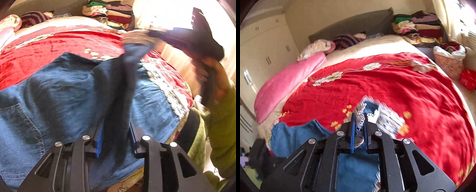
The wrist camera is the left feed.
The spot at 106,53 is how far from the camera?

~27 centimeters

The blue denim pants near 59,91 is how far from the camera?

~10 centimeters

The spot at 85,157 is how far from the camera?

~5 centimeters

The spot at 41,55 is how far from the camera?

~17 centimeters

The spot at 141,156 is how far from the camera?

~6 centimeters

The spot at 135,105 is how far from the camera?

~17 centimeters

